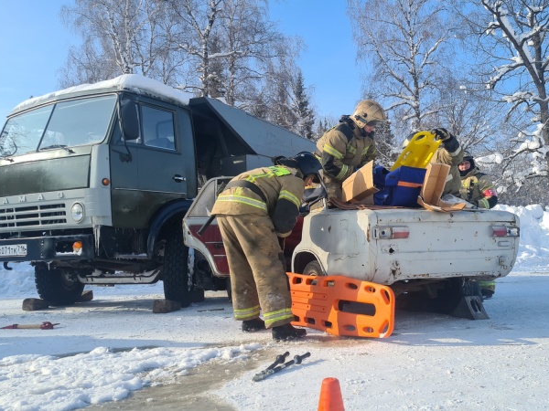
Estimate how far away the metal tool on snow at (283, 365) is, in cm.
334.0
